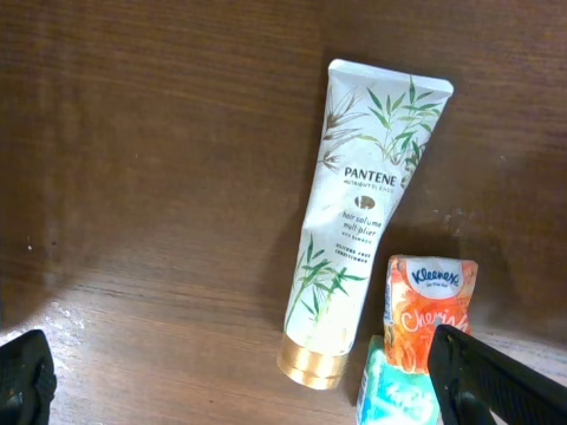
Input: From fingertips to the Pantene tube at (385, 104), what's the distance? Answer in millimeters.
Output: I estimate 192 millimeters.
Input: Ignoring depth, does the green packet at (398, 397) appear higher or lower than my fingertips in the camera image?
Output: In the camera image, the green packet at (398, 397) appears lower than the fingertips.
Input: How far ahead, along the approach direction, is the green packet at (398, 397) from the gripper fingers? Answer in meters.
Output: Estimated 0.12 meters.
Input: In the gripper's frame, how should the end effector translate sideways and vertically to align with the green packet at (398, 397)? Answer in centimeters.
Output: The in-plane displacement from the gripper axis to the green packet at (398, 397) amounts to 11 centimeters to the right and 17 centimeters down.
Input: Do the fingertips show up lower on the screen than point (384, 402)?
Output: No.
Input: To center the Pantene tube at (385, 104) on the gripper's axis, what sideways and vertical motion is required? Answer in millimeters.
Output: You'd move 87 millimeters to the right and 29 millimeters up.
